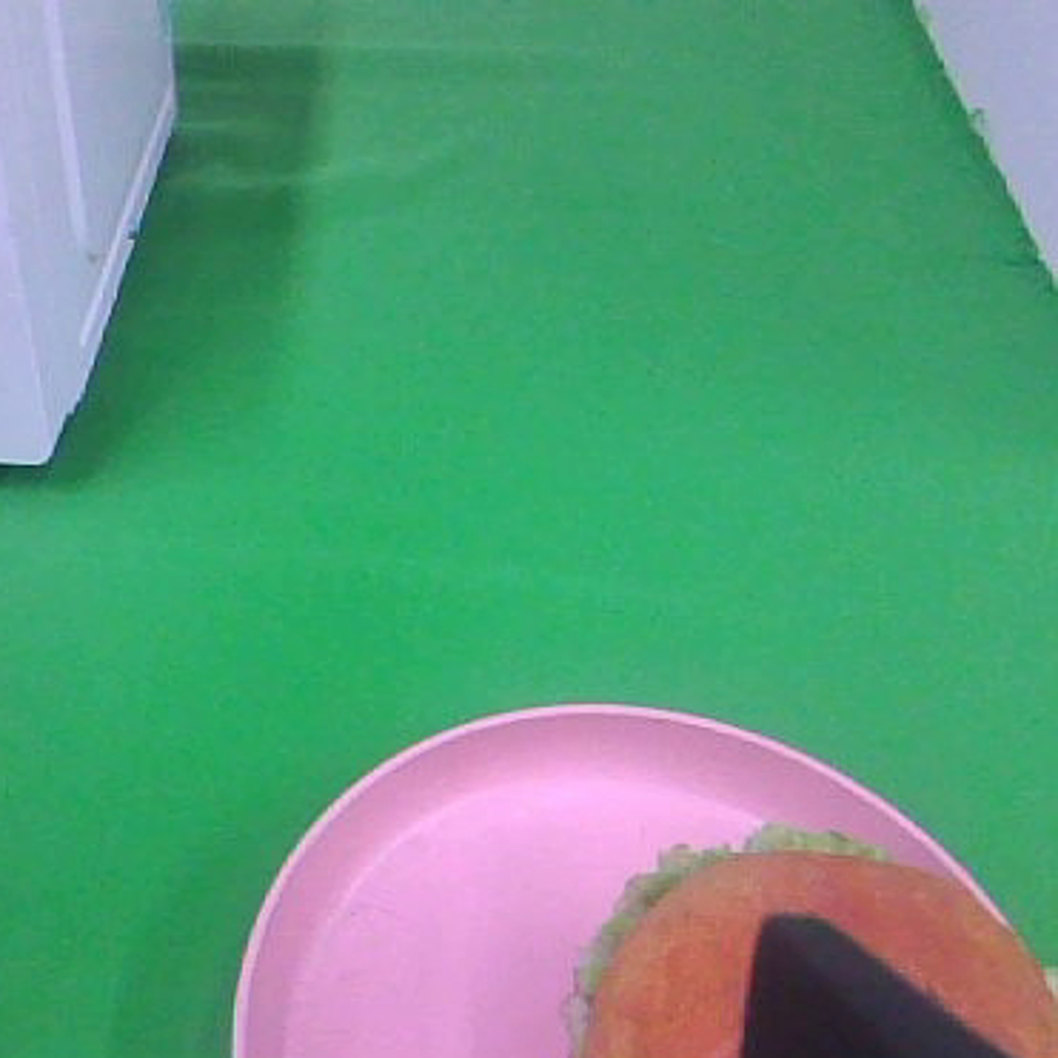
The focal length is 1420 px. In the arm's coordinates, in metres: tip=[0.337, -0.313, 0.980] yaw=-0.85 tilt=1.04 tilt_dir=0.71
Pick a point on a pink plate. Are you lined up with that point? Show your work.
Pink plate: pixel (409, 999)
Going straight down, the gripper lands: below the image
Gap right in the image: about 0.024 m
Gap up in the image: about 0.106 m
Image right, in the arm's axes = (cos(yaw), sin(yaw)) = (cos(-0.85), sin(-0.85)) = (0.660, -0.751)
Image up, in the arm's axes = (-sin(yaw), cos(yaw)) = (0.751, 0.660)
Move = gap right * image right + gap up * image up = 0.024 * (0.660, -0.751) + 0.106 * (0.751, 0.660) = (0.095, 0.052) m
Goal = tip + move = (0.337, -0.313) + (0.095, 0.052) = (0.432, -0.261) m
Length of the move = sqrt(0.095^2 + 0.052^2) = 0.108 m
Lined up (within 0.02 m)? 0.108 >= 0.02, so no
